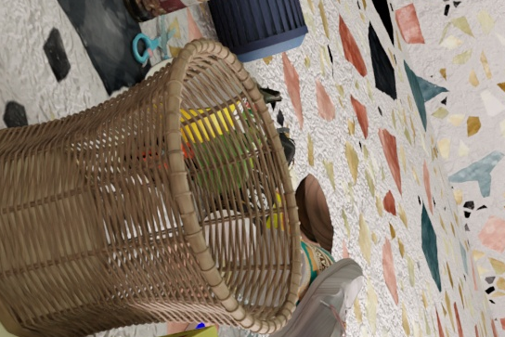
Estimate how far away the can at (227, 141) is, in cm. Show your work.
Opposite edges: (231, 103), (231, 193)
True span ≈ 11.2 cm
Span in the image = 193 - 103 = 90 px
Focal length ≈ 850 px
Depth = focal length · true span / span in the image = 850 · 11.2 / 90 = 105.8 cm
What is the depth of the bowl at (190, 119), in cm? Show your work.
Opposite edges: (146, 76), (236, 125)
True span ≈ 11.5 cm
Span in the image = √((236 - 146)² + (125 - 76)²) = 102 px
Depth = focal length · true span / span in the image = 850 · 11.5 / 102 = 95.8 cm
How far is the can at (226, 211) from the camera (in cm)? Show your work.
Opposite edges: (251, 172), (251, 254)
True span ≈ 10.2 cm
Span in the image = 254 - 172 = 82 px
Depth = focal length · true span / span in the image = 850 · 10.2 / 82 = 105.7 cm
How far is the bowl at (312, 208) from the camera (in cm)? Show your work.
Opposite edges: (311, 174), (327, 251)
True span ≈ 11.5 cm
Span in the image = √((327 - 311)² + (251 - 174)²) = 79 px
Depth = focal length · true span / span in the image = 850 · 11.5 / 79 = 123.7 cm
